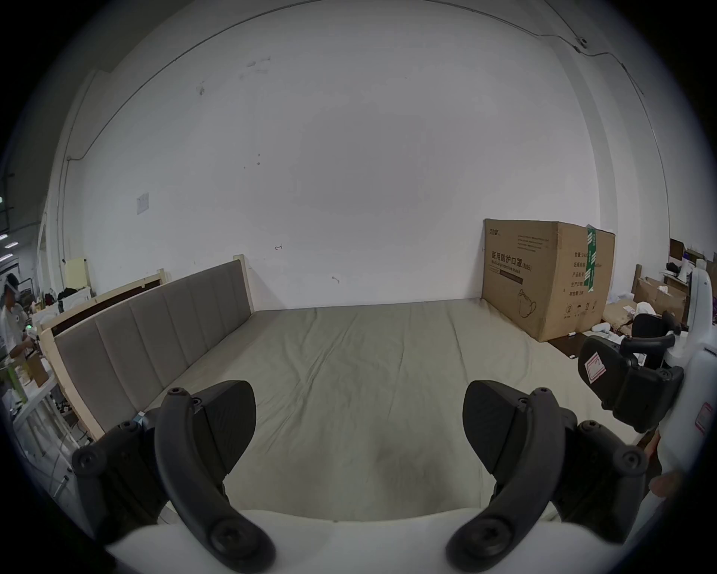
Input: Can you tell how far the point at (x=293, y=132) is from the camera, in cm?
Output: 100.6 centimetres.
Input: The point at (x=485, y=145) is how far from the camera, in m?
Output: 0.963 metres.
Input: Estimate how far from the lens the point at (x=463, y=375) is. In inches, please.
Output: 23.0 inches.
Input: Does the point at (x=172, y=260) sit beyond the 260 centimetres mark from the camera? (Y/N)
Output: N.
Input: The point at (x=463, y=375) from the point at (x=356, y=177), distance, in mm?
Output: 1077 millimetres.
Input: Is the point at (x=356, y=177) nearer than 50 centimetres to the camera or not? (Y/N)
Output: N.
